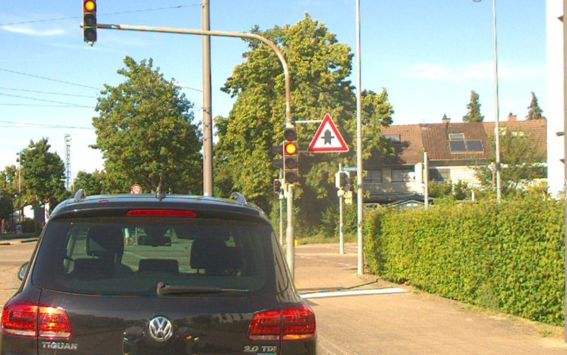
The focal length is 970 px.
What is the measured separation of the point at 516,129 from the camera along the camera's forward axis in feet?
215

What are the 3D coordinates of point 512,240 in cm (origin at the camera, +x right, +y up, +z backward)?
(329, -87, -1442)

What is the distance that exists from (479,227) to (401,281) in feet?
20.8

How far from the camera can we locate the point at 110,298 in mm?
4642

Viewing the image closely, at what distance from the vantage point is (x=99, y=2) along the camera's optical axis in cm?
1924

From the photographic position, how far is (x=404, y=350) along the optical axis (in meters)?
10.9

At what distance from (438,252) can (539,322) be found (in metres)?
4.81

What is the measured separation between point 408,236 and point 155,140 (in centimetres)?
4837

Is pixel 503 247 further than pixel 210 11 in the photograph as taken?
No

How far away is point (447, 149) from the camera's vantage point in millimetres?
74746

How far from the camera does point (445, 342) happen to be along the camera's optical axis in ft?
37.6

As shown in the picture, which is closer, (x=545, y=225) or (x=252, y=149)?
(x=545, y=225)

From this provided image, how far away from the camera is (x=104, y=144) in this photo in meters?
66.4

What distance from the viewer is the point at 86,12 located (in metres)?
19.1

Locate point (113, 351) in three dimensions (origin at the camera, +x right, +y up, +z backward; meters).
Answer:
(-0.81, -0.79, -4.54)

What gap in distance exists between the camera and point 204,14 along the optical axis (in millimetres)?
52042

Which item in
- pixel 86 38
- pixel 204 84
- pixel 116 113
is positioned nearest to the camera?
pixel 86 38

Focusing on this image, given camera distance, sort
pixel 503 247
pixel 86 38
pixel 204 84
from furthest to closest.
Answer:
pixel 204 84, pixel 86 38, pixel 503 247

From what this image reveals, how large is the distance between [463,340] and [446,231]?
587cm

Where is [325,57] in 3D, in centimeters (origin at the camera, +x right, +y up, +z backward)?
(209, 589, -5054)

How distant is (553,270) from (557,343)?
6.04 ft

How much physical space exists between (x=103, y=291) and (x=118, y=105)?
6419cm

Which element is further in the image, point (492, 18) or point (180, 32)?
point (492, 18)
